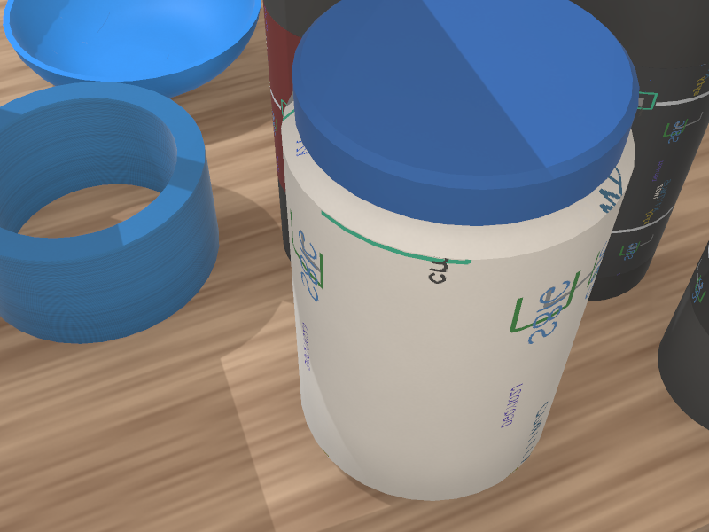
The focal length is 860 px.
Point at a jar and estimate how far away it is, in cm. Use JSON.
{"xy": [447, 226], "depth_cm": 18.9}
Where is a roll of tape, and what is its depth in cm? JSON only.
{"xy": [122, 257], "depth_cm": 29.8}
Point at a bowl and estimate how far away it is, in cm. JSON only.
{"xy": [130, 40], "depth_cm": 44.5}
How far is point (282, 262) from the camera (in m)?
0.35
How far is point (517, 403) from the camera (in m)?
0.24
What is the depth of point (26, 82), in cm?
42.9
